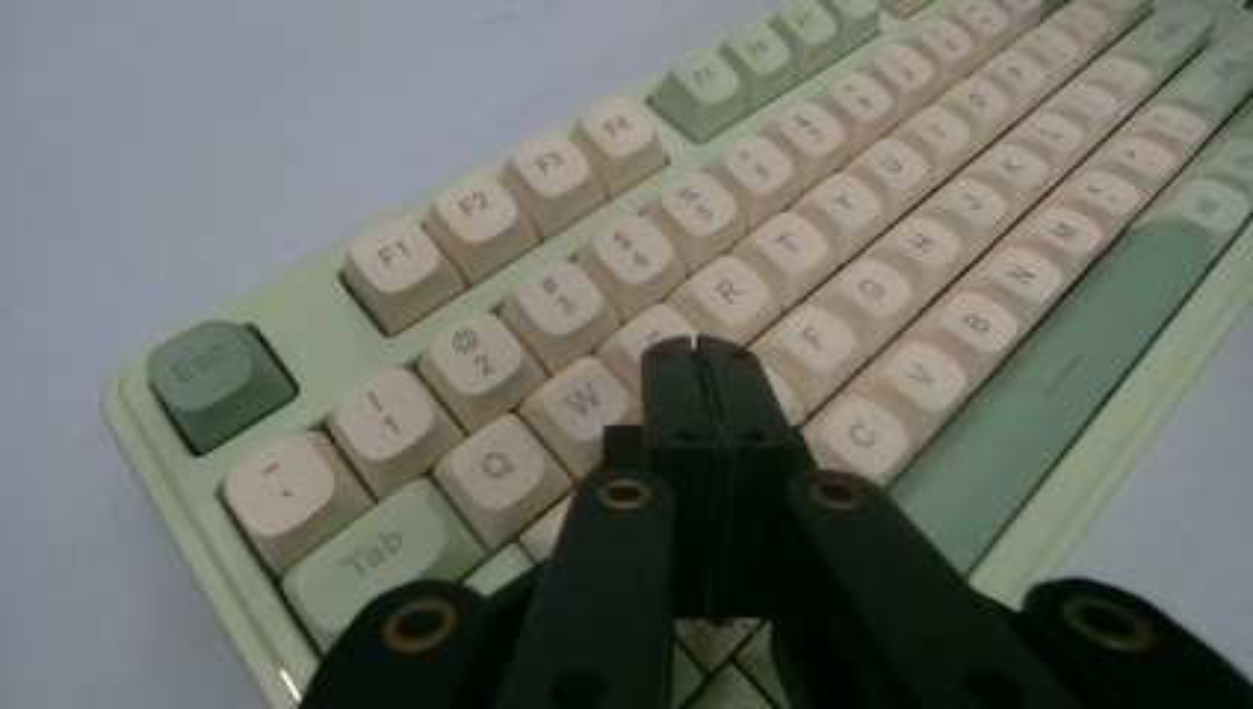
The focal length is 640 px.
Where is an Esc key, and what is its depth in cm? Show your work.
Location: (214, 382)
Endpoints: (188, 331), (248, 426)
Span in the image = √((248 − 188)² + (426 − 331)²) = 112 px
True span ≈ 1.9 cm
Distance = focal length × true span / span in the image = 640 × 1.9 / 112 = 10.9 cm
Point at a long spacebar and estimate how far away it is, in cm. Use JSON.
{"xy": [1065, 355], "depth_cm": 12.7}
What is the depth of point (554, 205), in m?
0.137
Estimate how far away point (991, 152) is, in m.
0.160
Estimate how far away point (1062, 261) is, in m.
0.141
